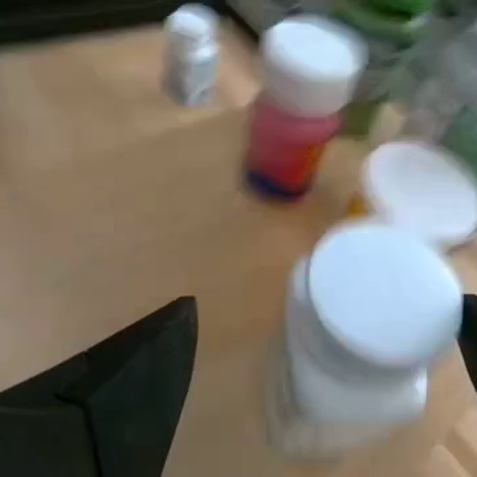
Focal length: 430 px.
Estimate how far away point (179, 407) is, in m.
0.093
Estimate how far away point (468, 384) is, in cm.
18.7
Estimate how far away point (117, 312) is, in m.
0.169
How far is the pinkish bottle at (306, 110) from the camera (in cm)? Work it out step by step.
Real span ≈ 3.4 cm
Edge pixels: (261, 93), (339, 123)
Span in the image = √((339 − 261)² + (123 − 93)²) = 84 px
Distance from the camera = focal length × real span / span in the image = 430 × 3.4 / 84 = 17.4 cm
